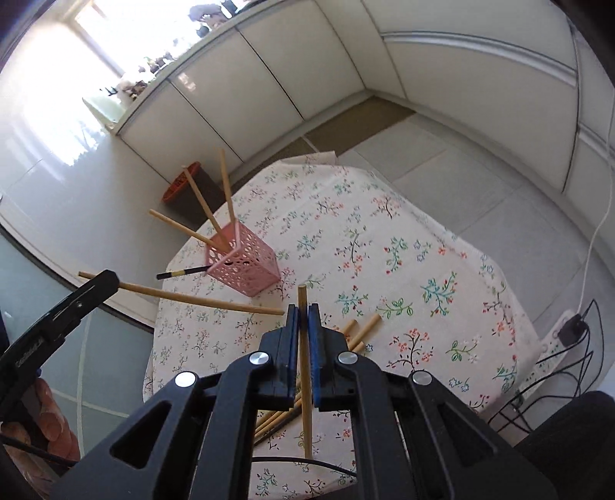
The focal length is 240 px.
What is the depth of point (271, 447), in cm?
23.2
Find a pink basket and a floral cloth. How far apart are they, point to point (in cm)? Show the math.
Pink basket: pixel (248, 268), depth ≈ 34.2 cm
Floral cloth: pixel (366, 252), depth ≈ 32.4 cm
Offset across the image ≈ 16.9 cm
Depth offset = 34.2 − 32.4 = 1.8 cm
Straight-line distance = √(offset across the image² + depth offset²) = √(16.9² + 1.8²) = 17.0 cm
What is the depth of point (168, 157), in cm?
105.7
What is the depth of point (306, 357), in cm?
12.0
